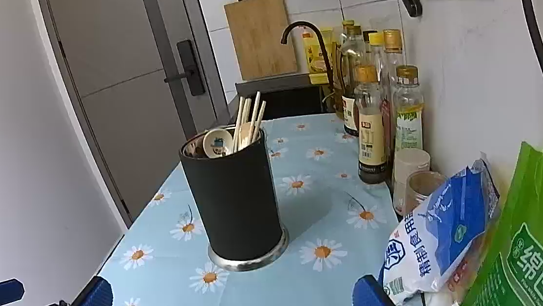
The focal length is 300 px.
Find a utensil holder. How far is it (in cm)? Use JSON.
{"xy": [232, 189], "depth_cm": 33.7}
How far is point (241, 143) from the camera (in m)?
0.374
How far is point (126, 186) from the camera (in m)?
1.846
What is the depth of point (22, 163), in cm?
127.6
